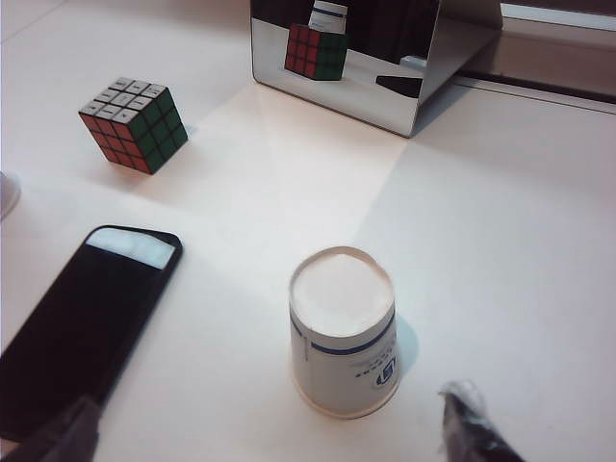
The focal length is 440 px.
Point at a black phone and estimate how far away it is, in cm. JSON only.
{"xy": [81, 322], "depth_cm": 30.3}
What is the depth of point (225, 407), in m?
0.270
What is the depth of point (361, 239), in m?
0.340
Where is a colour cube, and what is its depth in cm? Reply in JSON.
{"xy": [135, 122], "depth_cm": 36.8}
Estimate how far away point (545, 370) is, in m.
0.268
